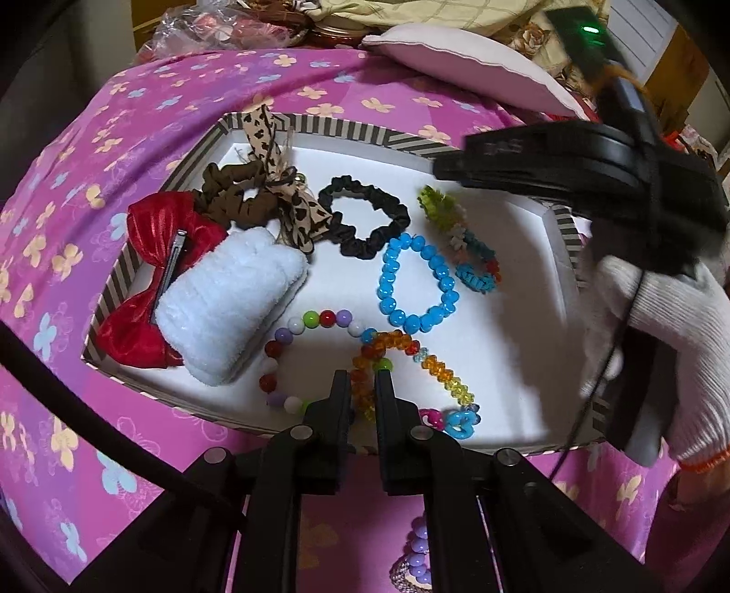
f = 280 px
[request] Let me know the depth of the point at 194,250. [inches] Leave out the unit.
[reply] 5.5
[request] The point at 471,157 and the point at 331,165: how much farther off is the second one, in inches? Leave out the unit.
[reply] 4.4
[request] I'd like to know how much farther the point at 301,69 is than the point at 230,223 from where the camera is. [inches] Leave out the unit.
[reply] 6.1
